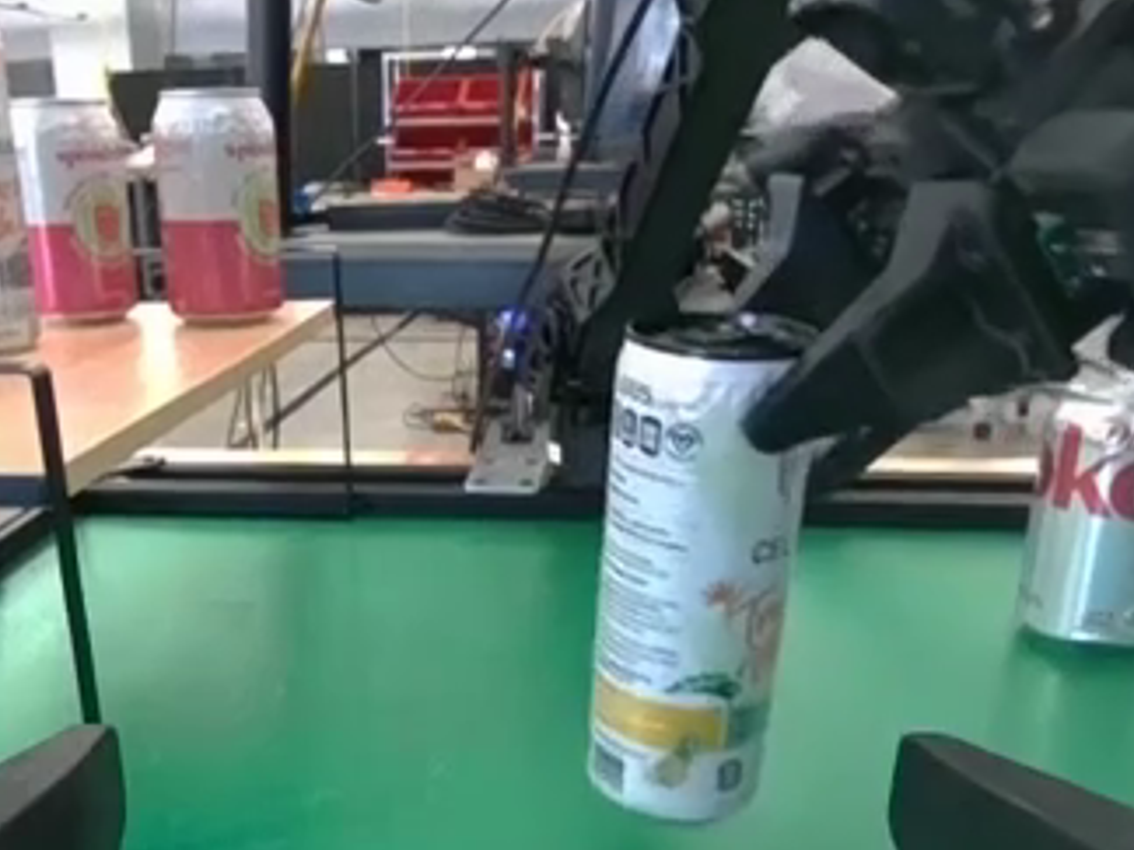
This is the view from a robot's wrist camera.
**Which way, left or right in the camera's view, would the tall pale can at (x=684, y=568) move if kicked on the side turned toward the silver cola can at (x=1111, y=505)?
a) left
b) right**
a)

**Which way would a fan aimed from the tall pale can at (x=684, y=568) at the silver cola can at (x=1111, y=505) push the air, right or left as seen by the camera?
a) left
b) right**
b)

